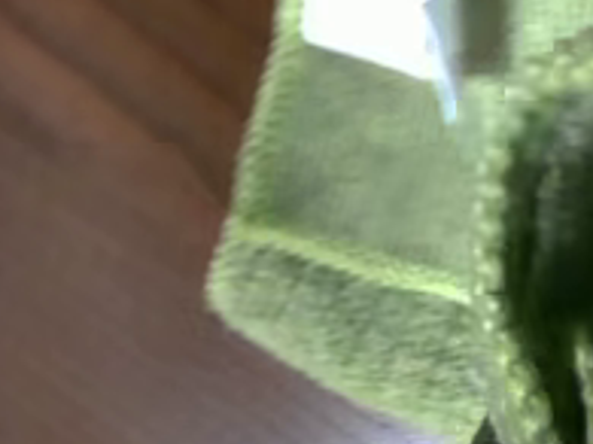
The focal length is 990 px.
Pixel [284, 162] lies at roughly 18.1 centimetres from the camera.
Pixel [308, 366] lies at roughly 18.5 centimetres from the camera.
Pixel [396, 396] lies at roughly 17.9 centimetres from the camera.
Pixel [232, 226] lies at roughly 18.7 centimetres from the camera.
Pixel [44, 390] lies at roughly 23.3 centimetres from the camera.
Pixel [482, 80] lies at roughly 16.3 centimetres from the camera.
